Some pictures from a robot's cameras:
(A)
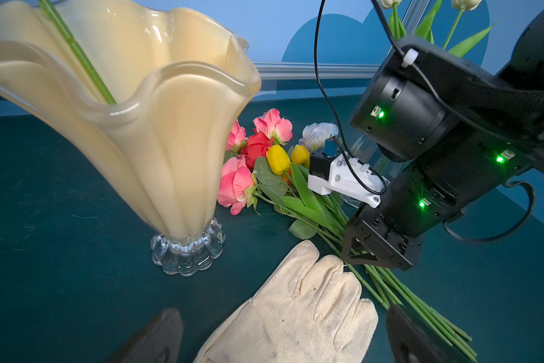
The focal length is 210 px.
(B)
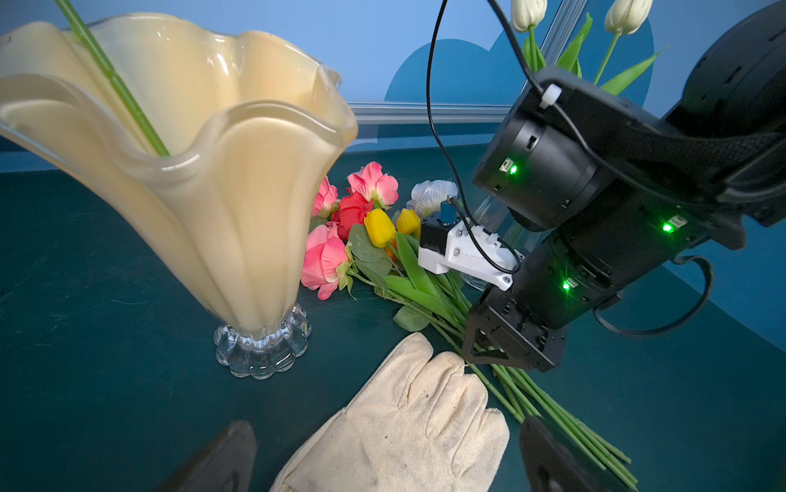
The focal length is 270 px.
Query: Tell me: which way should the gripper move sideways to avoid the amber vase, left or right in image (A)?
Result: Right.
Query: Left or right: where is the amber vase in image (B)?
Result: Left.
